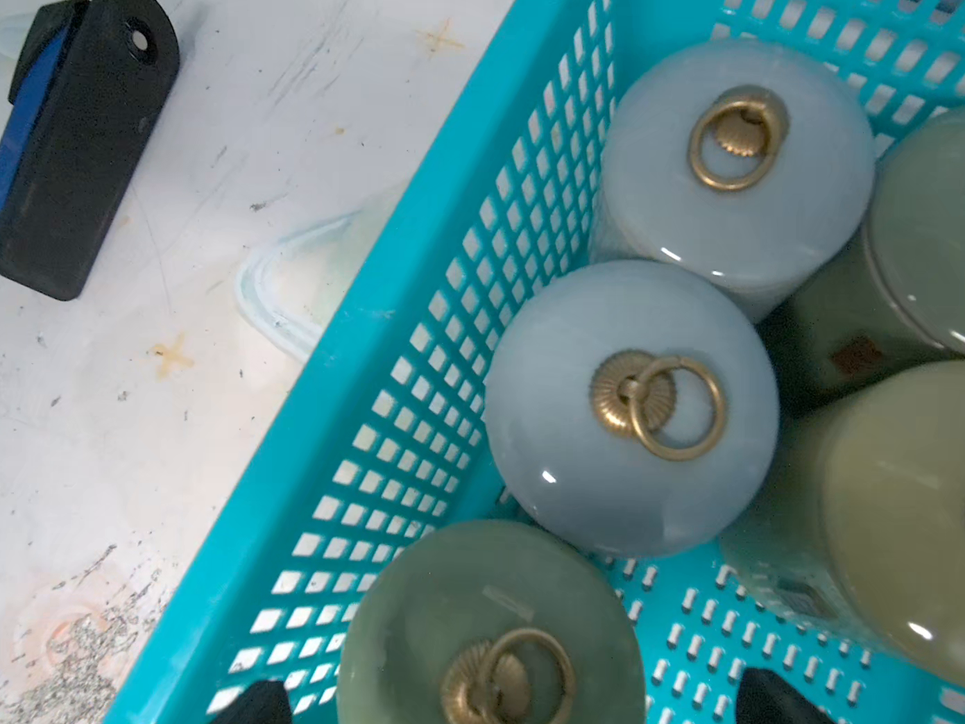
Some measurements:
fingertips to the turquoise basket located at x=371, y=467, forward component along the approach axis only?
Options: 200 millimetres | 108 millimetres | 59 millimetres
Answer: 59 millimetres
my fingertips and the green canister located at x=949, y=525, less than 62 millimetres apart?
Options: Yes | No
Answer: No
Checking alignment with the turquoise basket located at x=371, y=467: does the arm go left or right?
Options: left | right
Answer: left
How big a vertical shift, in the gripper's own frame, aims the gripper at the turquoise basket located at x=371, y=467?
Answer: up 12 millimetres
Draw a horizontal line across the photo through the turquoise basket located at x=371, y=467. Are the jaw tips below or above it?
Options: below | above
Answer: below
